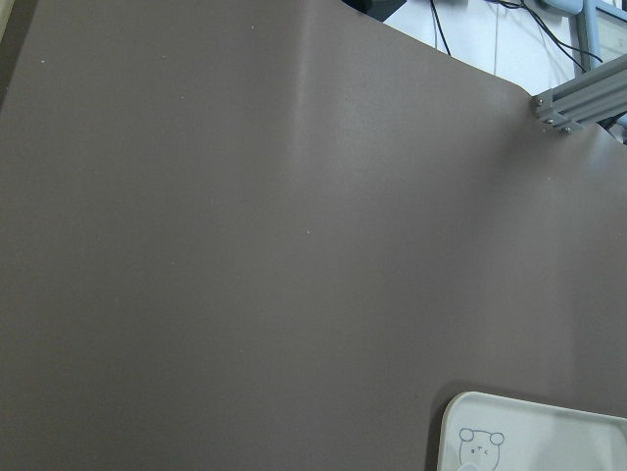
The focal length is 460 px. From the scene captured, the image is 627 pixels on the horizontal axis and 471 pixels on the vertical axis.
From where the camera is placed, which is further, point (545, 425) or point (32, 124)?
point (545, 425)

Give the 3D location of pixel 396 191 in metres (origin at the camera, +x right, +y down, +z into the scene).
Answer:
(0.081, -0.046, 0.449)

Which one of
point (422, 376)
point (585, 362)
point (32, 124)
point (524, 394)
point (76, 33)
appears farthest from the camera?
point (585, 362)

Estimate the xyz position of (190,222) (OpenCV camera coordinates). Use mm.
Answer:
(-96, -12, 356)

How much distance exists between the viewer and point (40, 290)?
306mm

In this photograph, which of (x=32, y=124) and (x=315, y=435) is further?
(x=315, y=435)

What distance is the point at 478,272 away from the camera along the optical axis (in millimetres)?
482

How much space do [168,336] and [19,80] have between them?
8.25 inches

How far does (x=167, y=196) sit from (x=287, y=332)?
14.5cm

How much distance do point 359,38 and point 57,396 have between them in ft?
1.326

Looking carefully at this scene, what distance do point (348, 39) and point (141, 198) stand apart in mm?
257

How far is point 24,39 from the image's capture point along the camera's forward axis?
32.4 cm

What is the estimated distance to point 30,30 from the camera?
32.7 cm

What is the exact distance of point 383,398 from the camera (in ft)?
1.341

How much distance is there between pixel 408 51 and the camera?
1.582 ft

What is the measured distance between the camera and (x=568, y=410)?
1.651 feet

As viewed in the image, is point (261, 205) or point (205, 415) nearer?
point (205, 415)

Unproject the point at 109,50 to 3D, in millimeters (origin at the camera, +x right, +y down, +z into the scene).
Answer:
(-157, -143, 348)

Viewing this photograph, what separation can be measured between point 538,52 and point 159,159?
0.671 metres

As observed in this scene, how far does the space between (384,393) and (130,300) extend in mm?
232

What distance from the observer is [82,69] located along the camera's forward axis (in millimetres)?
338

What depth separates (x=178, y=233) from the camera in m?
0.350

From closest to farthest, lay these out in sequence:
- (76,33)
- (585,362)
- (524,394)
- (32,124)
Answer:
(32,124) → (76,33) → (524,394) → (585,362)
